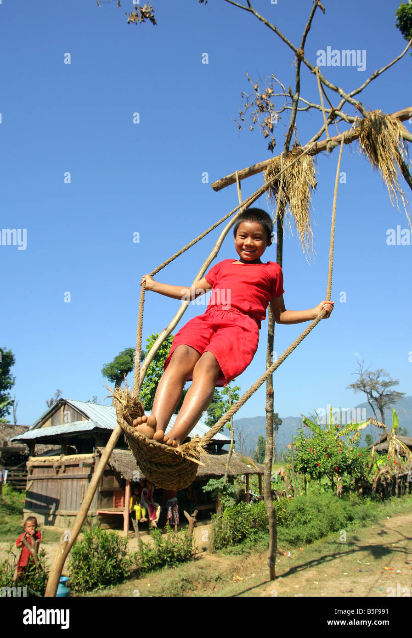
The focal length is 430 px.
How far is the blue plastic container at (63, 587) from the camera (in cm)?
736.3
